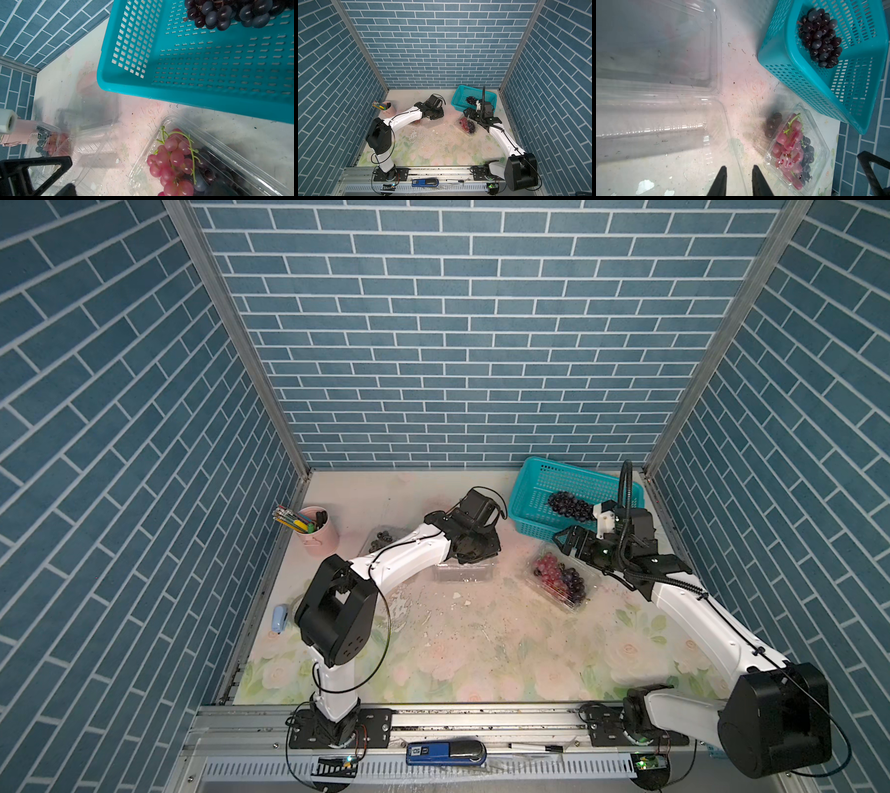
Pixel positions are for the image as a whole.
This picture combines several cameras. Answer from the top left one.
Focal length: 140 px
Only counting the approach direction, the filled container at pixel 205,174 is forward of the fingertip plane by 0.053m.
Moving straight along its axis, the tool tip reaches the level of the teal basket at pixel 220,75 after 0.164m.
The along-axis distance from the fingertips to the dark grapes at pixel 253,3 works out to 0.163m.
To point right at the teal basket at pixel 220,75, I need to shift 0.130m to the right and 0.028m up.
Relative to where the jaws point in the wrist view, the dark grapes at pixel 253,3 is 0.118m up.
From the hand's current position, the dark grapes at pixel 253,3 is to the right.
